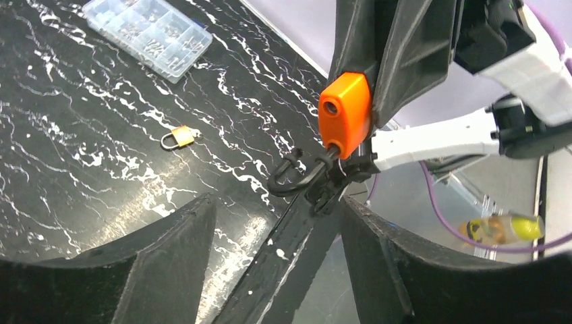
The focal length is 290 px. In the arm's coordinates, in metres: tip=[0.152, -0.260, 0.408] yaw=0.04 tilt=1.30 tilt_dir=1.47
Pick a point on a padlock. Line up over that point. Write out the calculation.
Padlock: pixel (345, 111)
Spot straight below the gripper: (176, 257)
Offset right in the image: about 0.026 m
Offset up in the image: about 0.042 m
Image right, in the arm's axes = (cos(yaw), sin(yaw)) = (cos(0.04), sin(0.04)) = (0.999, 0.040)
Image up, in the arm's axes = (-sin(yaw), cos(yaw)) = (-0.040, 0.999)
Move = offset right * image right + offset up * image up = 0.026 * (0.999, 0.040) + 0.042 * (-0.040, 0.999) = (0.024, 0.043) m
Goal = tip + move = (0.152, -0.260) + (0.024, 0.043) = (0.176, -0.217) m
Length of the move = sqrt(0.024^2 + 0.043^2) = 0.049 m
Already lined up (within 0.02 m)? 0.049 >= 0.02, so no
